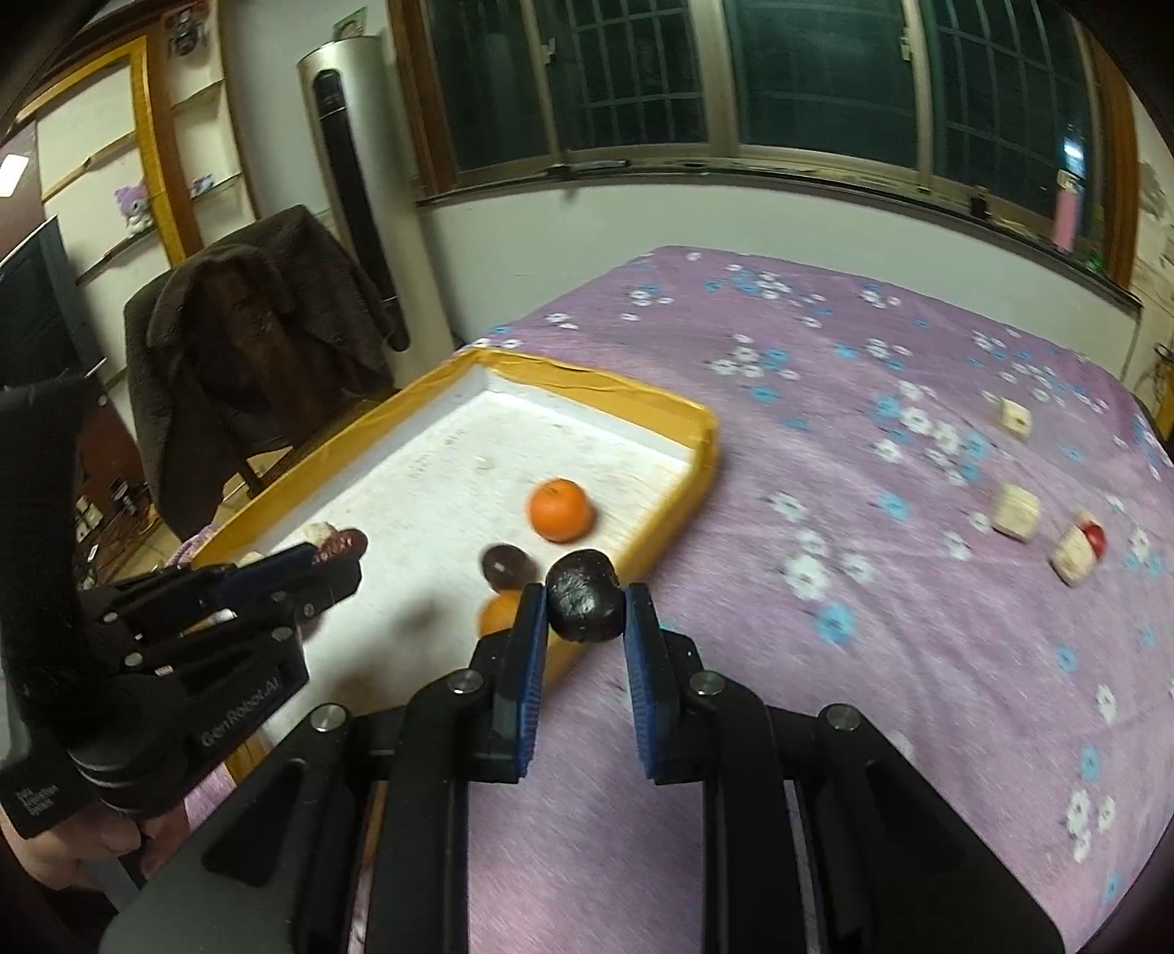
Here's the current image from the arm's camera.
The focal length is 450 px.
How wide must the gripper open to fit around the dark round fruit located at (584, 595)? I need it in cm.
1.9cm
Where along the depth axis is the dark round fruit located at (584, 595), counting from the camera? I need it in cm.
10.7cm
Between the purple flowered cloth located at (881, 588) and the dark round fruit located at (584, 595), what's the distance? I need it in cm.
17.3cm
